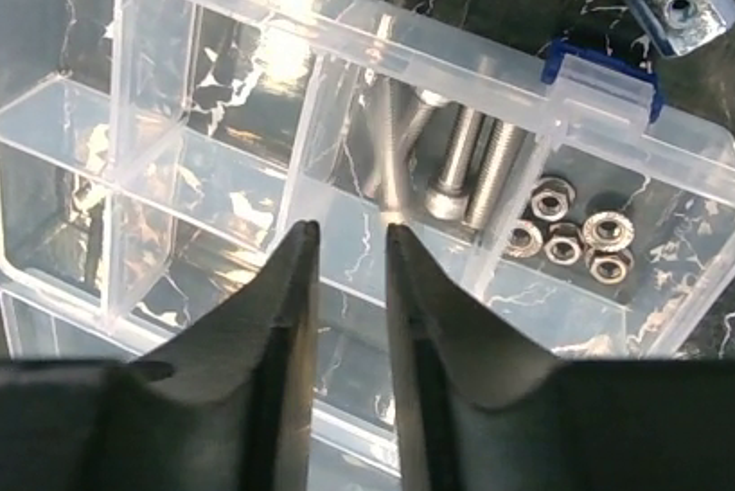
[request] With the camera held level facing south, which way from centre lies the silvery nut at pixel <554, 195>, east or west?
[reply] West.
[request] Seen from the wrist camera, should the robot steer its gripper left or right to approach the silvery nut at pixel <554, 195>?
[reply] Right.
